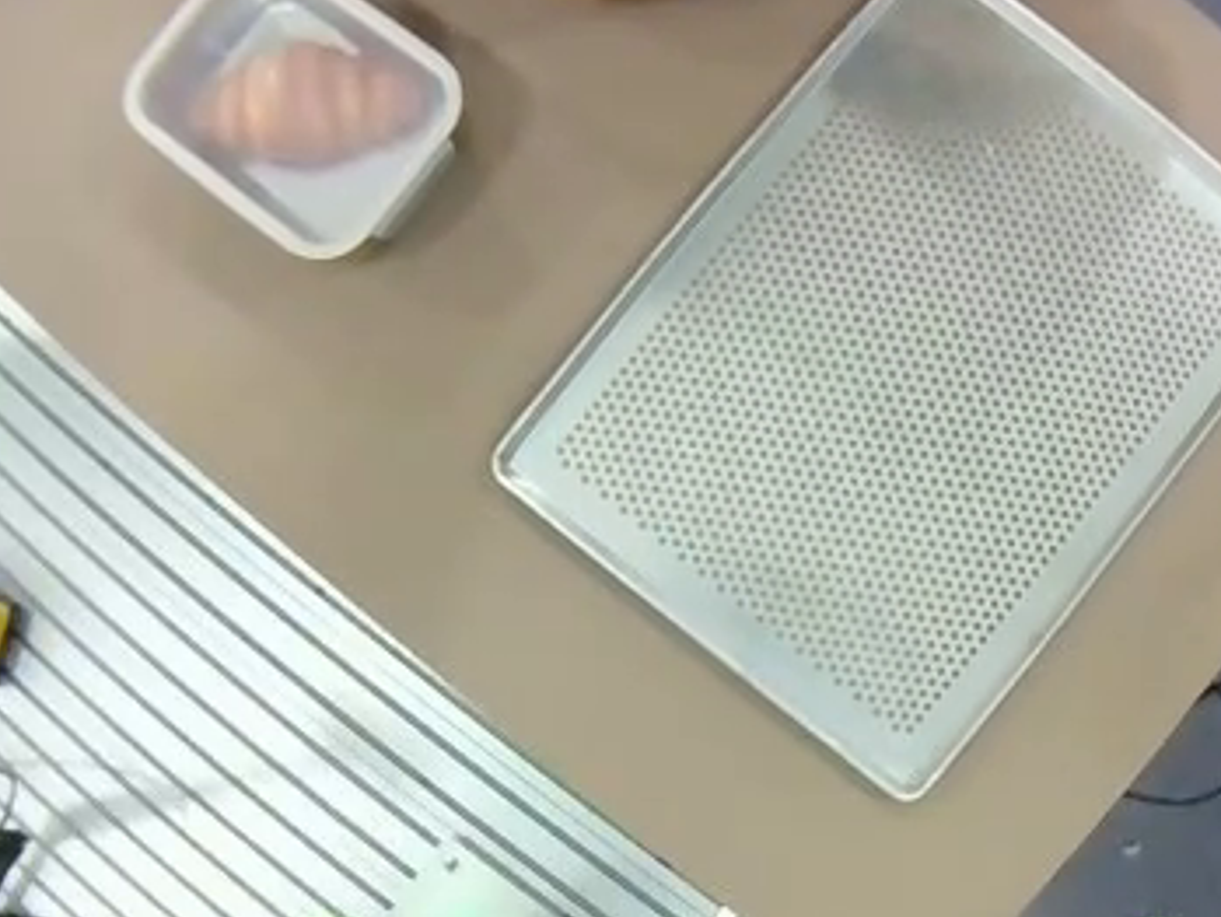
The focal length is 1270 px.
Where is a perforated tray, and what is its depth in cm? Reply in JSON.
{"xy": [911, 362], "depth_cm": 69.5}
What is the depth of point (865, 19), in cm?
67.9
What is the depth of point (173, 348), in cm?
70.4
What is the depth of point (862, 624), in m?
0.702
